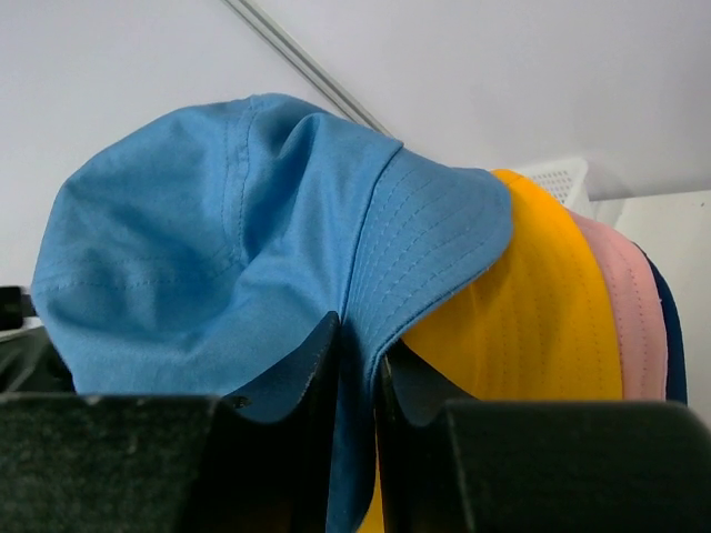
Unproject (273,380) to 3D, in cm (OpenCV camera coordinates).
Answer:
(-1.8, 2.3, 8.8)

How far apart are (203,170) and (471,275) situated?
0.12m

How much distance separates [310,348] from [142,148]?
0.13 metres

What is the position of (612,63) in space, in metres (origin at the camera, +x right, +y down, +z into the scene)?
(0.301, -0.246, 0.513)

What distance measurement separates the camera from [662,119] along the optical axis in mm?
539

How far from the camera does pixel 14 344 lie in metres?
0.32

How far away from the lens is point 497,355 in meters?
0.14

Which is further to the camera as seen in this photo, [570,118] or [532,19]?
[570,118]

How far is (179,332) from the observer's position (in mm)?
168

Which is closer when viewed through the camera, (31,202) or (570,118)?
(570,118)

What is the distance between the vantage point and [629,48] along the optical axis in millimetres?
486

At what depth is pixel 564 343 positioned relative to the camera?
146mm

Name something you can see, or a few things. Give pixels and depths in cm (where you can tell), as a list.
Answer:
- pink hat (628, 322): 15.4 cm
- dark blue hat (669, 343)

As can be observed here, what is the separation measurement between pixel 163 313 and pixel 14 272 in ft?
2.24

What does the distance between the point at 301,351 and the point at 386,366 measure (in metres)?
0.02

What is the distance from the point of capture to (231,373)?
15.0 centimetres

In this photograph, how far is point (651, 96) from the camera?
0.52 metres

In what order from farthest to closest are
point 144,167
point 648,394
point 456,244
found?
point 144,167, point 648,394, point 456,244
